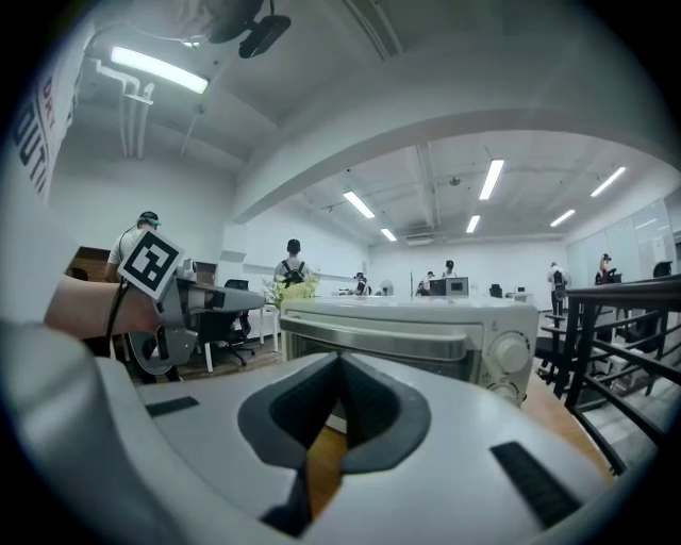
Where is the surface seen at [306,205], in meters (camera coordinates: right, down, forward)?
(-0.894, -1.646, 3.696)

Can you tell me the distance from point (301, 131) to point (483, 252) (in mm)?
5903

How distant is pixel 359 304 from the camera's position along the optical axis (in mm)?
234

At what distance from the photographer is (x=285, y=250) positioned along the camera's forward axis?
3.278m

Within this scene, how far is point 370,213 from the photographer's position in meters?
3.601

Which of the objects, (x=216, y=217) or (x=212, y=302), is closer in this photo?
(x=212, y=302)

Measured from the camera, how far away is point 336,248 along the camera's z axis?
15.495ft

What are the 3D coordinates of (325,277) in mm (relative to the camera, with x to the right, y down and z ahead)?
(-502, 108, 4314)

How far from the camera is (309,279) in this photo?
1.374 ft

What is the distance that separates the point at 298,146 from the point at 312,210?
2475 mm

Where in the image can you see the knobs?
(512, 351)

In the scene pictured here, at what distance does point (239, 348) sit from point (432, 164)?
4.802 metres

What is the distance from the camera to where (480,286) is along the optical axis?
168.63 inches

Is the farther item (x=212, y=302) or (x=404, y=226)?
(x=404, y=226)

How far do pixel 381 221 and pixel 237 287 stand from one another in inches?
177.28

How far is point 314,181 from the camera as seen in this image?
4.906ft

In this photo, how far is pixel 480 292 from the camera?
14.020ft
